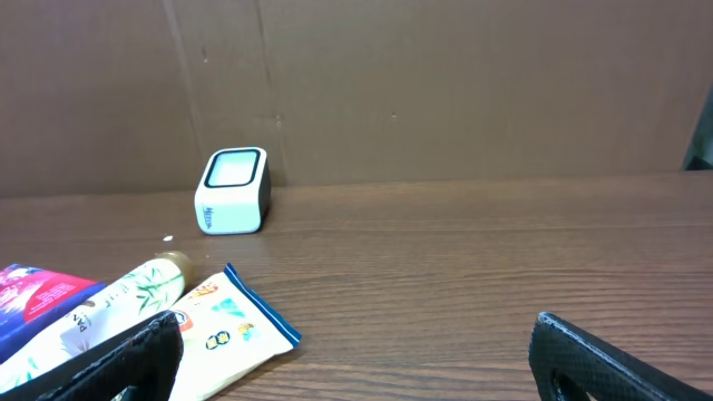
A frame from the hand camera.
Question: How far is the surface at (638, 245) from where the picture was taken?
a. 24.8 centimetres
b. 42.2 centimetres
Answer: b

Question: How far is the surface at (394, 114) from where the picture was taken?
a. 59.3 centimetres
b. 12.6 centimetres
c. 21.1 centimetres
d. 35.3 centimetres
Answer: a

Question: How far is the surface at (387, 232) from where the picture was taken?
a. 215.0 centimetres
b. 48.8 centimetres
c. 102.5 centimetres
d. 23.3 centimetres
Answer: b

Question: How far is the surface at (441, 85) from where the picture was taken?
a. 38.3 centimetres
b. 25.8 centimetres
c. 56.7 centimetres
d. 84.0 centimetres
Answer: c

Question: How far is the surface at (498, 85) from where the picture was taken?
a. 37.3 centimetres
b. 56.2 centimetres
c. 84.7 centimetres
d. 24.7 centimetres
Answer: b

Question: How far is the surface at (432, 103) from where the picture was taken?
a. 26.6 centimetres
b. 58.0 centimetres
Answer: b

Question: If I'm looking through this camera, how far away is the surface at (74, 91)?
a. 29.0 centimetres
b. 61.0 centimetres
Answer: b

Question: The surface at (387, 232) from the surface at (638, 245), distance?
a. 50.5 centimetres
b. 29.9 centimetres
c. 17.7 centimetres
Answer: b

